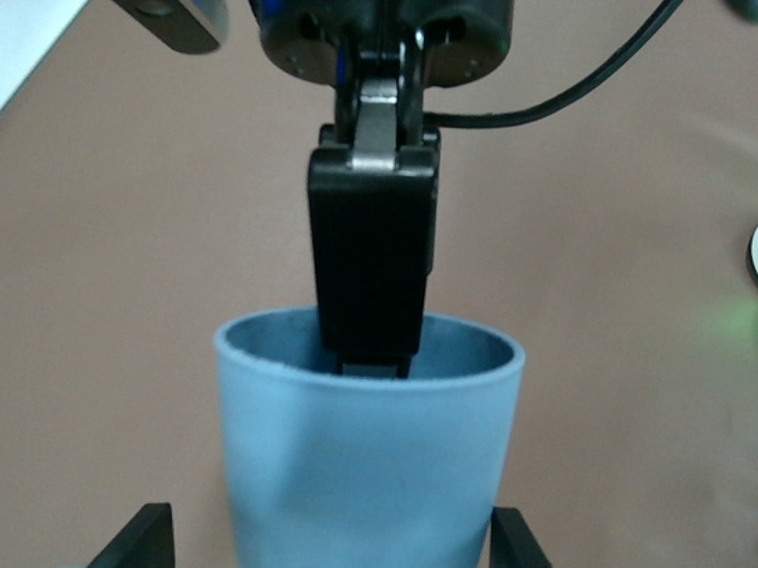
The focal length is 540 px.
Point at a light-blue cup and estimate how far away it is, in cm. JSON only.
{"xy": [363, 480], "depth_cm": 12.7}
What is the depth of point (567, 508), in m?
0.60
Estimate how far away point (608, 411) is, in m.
0.64
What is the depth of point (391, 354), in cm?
16.7
